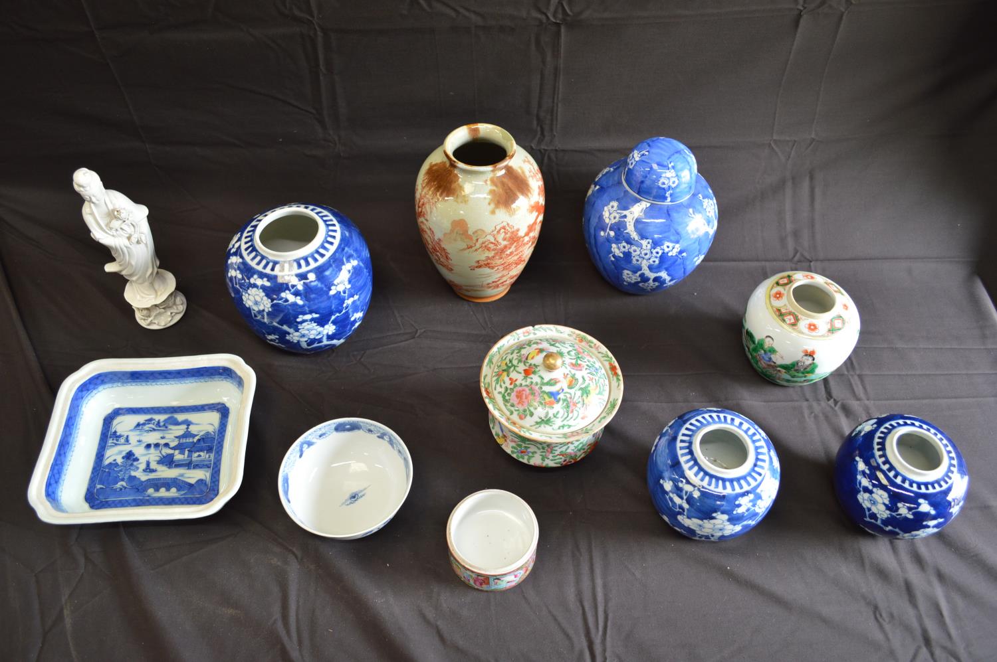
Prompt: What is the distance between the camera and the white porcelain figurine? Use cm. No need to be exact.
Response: 94

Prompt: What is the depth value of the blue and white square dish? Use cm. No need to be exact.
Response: 94

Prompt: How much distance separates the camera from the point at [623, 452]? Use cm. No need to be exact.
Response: 93

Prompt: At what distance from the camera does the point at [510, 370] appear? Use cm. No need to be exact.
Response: 87

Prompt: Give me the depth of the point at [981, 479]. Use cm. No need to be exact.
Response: 92

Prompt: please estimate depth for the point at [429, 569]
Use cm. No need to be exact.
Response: 85

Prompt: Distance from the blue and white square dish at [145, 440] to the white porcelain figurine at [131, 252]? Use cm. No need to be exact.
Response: 20

